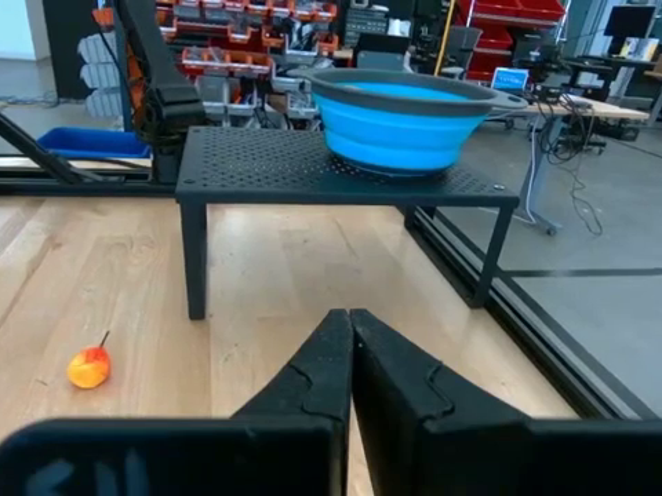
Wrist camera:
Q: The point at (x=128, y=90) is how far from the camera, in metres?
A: Looks like 2.450 m.
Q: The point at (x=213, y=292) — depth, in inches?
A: 18.5 in, roughly.
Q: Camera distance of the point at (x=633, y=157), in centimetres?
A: Roughly 495.4 cm.
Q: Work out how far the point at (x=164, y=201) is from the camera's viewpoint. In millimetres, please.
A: It's about 658 mm away.
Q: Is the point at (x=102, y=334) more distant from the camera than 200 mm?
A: Yep.
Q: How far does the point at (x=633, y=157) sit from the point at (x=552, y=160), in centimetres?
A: About 203.2 cm.
